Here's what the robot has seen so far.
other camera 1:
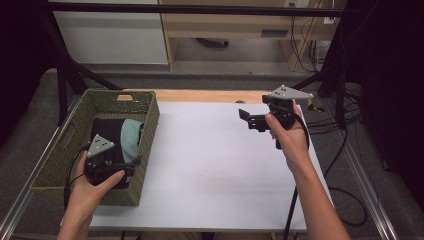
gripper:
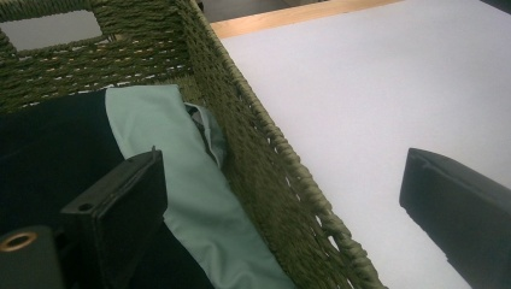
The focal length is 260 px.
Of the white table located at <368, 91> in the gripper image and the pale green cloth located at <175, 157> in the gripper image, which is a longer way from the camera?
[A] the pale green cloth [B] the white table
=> [B]
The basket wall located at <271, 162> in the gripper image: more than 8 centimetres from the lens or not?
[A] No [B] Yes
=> [B]
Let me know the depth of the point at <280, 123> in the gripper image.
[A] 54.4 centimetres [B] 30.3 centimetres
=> [B]
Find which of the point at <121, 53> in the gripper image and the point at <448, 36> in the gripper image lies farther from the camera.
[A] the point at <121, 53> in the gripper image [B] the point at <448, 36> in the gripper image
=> [B]
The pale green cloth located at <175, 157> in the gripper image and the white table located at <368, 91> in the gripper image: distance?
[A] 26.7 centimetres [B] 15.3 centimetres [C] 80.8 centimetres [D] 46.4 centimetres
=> [A]
